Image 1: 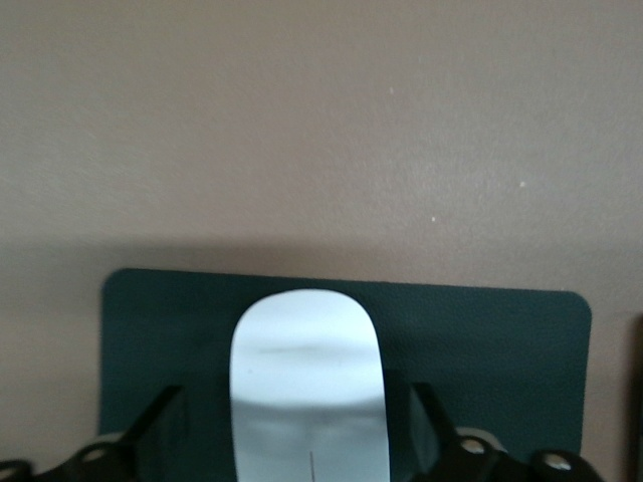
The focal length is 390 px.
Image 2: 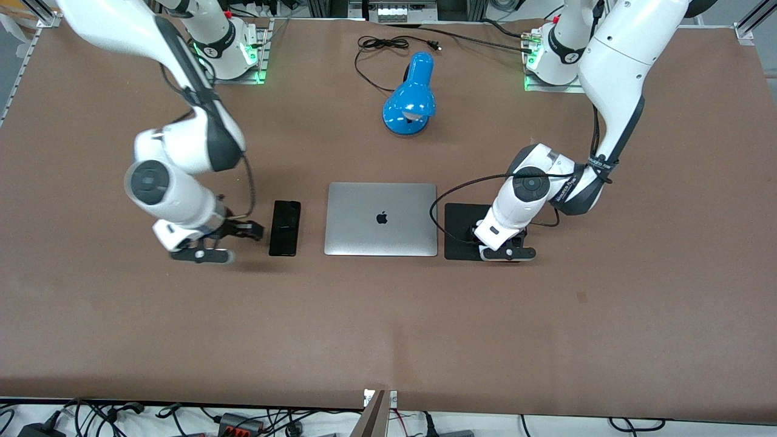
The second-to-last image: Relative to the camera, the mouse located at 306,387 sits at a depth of 15 centimetres.
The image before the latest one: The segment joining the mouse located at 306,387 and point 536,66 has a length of 16 centimetres.
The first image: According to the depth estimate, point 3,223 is 16 centimetres from the camera.
